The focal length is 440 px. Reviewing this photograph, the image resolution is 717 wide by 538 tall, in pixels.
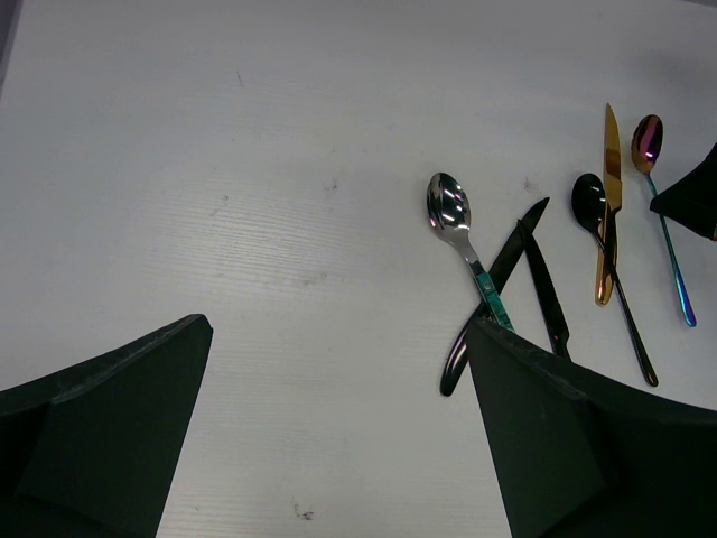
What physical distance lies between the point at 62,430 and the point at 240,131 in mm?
355

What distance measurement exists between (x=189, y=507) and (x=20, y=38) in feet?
1.37

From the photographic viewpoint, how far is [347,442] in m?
0.35

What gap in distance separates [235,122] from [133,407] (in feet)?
1.12

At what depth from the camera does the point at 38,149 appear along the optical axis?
36.1cm

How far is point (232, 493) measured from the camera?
0.33 m

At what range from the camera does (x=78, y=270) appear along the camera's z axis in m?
0.35

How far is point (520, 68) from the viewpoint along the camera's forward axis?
45.0cm

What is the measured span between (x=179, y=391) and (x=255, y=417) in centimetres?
23.6

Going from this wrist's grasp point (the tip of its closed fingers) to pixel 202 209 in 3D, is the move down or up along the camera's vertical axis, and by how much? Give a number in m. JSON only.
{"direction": "up", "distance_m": 0.074}

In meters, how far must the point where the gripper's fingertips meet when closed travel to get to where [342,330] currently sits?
0.22

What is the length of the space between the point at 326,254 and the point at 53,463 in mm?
312

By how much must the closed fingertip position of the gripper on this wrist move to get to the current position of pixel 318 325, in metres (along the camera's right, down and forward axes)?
(-0.024, 0.024, 0.218)

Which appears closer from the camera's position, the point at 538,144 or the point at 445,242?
the point at 445,242

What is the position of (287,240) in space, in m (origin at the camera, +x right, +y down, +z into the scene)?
(-0.058, -0.031, 0.378)

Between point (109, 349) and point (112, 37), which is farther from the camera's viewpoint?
point (112, 37)

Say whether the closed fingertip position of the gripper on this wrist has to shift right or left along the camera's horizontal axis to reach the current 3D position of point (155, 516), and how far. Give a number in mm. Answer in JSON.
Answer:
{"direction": "left", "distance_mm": 46}

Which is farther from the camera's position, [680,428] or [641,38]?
[641,38]

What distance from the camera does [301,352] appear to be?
0.36 meters

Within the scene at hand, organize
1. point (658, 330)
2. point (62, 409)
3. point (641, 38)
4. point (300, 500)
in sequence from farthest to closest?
point (641, 38) > point (658, 330) > point (300, 500) > point (62, 409)

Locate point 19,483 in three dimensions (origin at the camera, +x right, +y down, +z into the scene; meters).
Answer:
(-0.051, 0.032, 0.066)

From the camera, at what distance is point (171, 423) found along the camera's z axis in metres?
0.12

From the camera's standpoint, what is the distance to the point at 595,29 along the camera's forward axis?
1.559 feet

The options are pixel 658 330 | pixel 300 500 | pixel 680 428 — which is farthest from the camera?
pixel 658 330

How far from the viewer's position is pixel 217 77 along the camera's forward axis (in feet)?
1.30

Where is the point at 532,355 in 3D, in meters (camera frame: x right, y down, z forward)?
(0.043, 0.019, 0.105)

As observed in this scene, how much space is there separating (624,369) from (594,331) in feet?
0.15
